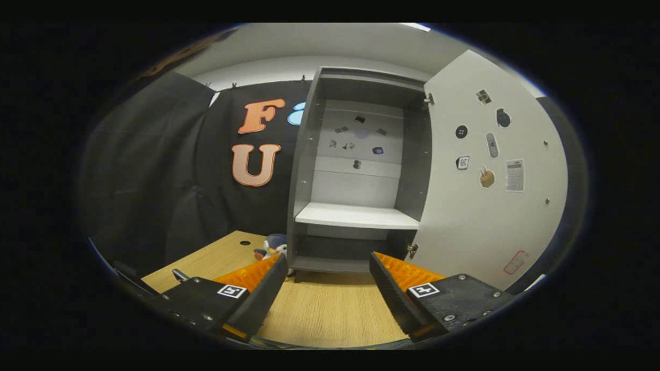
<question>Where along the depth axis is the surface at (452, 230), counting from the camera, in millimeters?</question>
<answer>Around 286 millimeters.</answer>
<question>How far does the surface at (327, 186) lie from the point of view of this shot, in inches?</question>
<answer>Around 29 inches.</answer>
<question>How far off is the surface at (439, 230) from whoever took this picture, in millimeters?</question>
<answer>Around 334 millimeters.</answer>
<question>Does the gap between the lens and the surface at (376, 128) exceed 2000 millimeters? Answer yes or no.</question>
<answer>No.</answer>
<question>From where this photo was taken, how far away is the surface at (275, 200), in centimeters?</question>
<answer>Around 87 centimeters.</answer>
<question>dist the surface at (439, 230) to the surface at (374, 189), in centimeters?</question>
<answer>Around 42 centimeters.</answer>
